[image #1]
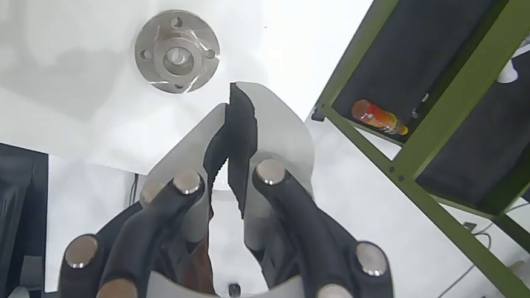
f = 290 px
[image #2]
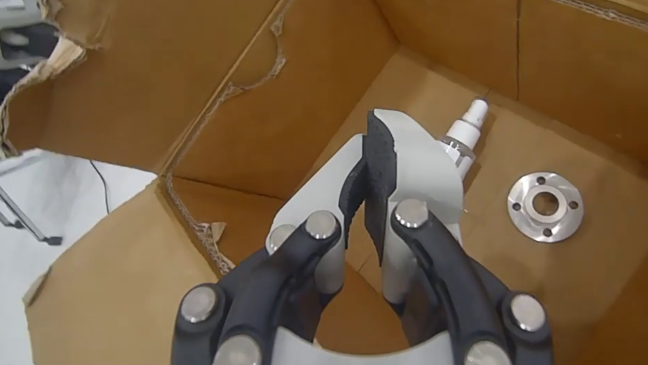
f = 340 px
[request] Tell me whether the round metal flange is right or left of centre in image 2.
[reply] Right
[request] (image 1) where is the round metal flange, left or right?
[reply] Left
